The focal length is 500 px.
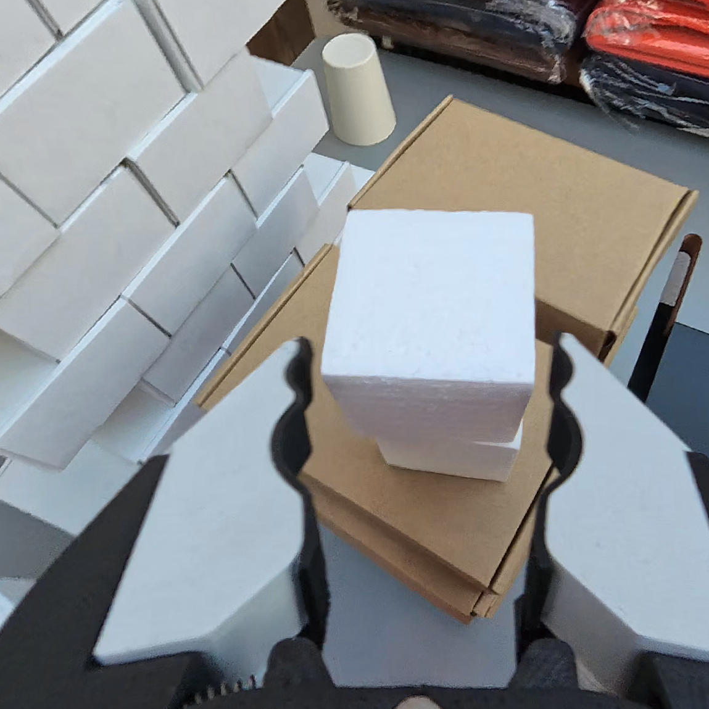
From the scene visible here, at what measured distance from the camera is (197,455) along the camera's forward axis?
9.5 centimetres

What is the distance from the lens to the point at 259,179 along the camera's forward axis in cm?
38.8

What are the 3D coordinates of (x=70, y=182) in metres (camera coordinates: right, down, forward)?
(-0.134, -0.082, 0.276)

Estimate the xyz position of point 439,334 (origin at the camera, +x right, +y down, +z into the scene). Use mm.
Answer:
(21, -4, 114)

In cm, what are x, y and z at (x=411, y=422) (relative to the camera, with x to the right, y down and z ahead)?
(1.7, 2.0, 14.0)

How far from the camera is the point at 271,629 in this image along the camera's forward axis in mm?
70

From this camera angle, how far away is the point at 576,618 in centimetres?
6.2

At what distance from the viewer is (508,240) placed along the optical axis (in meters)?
0.122

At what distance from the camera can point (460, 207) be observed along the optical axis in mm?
258

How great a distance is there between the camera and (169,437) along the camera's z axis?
404 millimetres

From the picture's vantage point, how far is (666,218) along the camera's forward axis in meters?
0.231

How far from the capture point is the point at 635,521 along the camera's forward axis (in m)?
0.069

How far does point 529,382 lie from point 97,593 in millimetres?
85
